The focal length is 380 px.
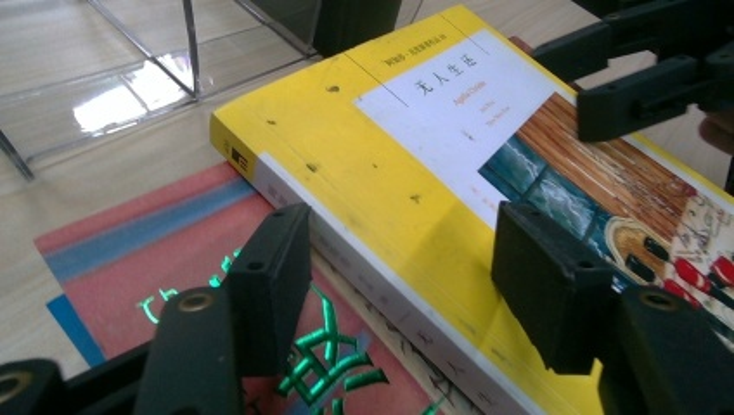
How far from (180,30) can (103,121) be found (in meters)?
0.086

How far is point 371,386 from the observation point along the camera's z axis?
0.098m

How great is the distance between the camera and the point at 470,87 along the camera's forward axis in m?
0.155

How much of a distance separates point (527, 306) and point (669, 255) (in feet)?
0.270

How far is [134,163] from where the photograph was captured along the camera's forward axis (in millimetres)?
169

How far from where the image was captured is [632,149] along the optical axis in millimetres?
165

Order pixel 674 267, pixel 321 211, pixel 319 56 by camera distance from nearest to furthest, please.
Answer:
pixel 321 211
pixel 674 267
pixel 319 56

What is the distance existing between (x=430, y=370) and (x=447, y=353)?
0.42 inches

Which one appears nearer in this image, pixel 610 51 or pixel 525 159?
pixel 525 159

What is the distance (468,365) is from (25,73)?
0.767 feet

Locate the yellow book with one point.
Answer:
[416,147]

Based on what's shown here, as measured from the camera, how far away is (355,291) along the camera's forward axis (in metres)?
0.111

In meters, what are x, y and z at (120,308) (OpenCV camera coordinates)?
(-0.059, 0.024, 0.089)

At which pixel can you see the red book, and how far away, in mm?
[148,251], 97 mm

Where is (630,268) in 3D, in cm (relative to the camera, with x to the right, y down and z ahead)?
(8.1, 1.9, 11.5)

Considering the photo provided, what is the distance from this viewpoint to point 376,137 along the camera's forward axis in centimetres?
11.2

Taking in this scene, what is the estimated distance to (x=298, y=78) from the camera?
129mm

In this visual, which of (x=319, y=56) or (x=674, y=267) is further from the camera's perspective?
(x=319, y=56)

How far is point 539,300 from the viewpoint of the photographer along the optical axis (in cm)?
7.4
